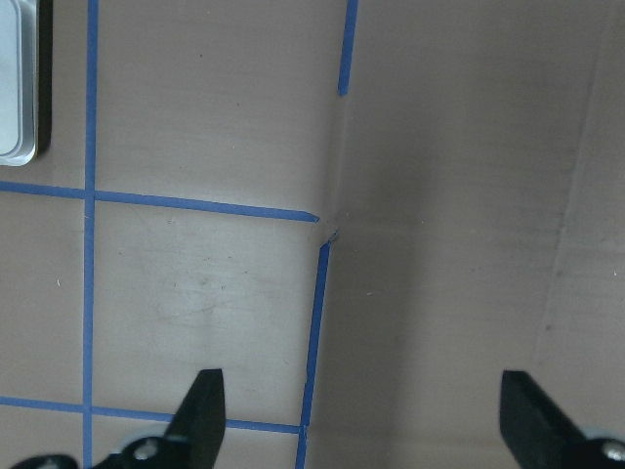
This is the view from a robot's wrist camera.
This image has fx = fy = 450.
distance from camera to pixel x=467, y=388, in centimetres? Depth: 48.7 centimeters.
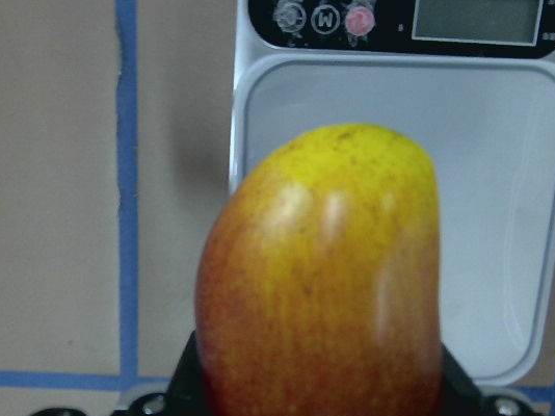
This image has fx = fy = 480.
distance from camera to pixel x=244, y=394, in centimetres? Depth: 12.9 centimeters.
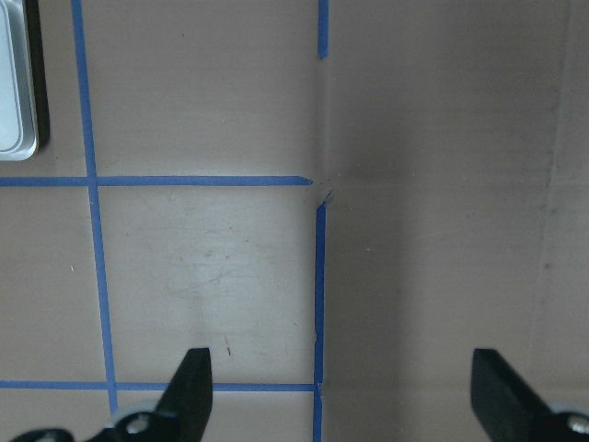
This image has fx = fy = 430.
distance from camera to pixel x=420, y=278, in centimetres? Depth: 46.1 centimeters.
